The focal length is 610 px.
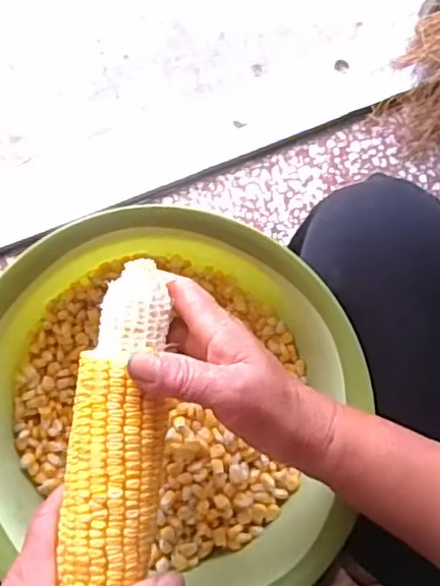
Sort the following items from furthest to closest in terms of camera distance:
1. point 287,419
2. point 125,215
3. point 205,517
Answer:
point 205,517 → point 125,215 → point 287,419

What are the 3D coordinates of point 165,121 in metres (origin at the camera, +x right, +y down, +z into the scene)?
(-0.083, -0.260, 0.905)

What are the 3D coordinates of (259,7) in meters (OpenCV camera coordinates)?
(0.067, -0.490, 1.022)

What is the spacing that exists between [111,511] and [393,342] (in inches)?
7.63

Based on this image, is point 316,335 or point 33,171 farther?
point 33,171

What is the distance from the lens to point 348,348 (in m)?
0.397

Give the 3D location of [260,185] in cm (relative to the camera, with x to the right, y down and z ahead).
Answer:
(5.7, -15.6, 87.5)

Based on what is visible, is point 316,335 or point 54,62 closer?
point 316,335

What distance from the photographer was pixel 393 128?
89.7 cm

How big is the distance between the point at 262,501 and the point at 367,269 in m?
0.186

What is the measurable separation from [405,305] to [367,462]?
101mm

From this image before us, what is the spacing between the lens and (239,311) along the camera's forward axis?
0.474 meters

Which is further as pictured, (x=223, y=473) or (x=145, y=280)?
(x=223, y=473)

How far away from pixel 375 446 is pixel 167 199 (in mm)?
594

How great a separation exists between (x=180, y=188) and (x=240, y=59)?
239 mm

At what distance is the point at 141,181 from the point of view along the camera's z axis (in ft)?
2.875

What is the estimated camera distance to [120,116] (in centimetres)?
90.5

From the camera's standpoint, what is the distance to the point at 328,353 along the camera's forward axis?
41.1 cm

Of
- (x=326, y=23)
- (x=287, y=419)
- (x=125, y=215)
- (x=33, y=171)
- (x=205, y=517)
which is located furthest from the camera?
(x=326, y=23)

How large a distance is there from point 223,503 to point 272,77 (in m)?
0.685

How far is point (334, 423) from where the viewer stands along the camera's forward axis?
342 millimetres

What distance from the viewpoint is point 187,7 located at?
996 millimetres

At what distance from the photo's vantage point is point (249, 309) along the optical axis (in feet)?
1.555
